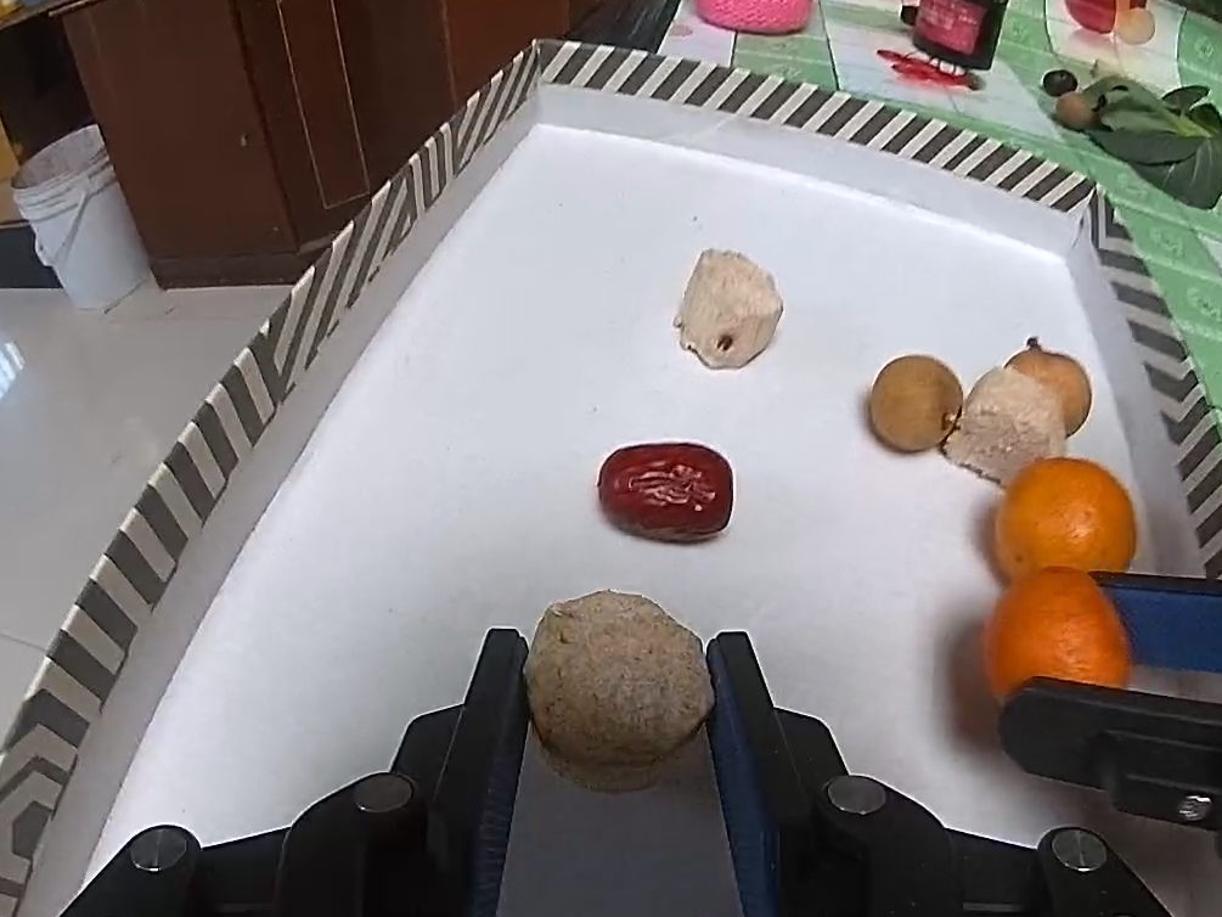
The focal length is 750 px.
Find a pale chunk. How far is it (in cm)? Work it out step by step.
Position in the image: (730, 308)
Endpoints: (682, 291), (775, 334)
Apparent size = sqrt((775 - 682)^2 + (334 - 291)^2) = 102 px
Real size: about 2.6 cm
Distance from the camera = focal length * real size / apparent size = 750 * 2.6 / 102 = 19.1 cm
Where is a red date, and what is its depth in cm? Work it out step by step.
Position in the image: (666, 490)
Endpoints: (597, 493), (733, 493)
Apparent size = 733 - 597 = 136 px
Real size: about 2.8 cm
Distance from the camera = focal length * real size / apparent size = 750 * 2.8 / 136 = 15.4 cm
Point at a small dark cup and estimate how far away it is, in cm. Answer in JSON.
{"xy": [961, 20], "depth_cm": 37.2}
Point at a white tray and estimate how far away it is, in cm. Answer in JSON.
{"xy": [429, 172], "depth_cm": 19.2}
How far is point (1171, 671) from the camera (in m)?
0.126
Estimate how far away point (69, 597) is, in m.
0.964
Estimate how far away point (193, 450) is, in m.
0.122
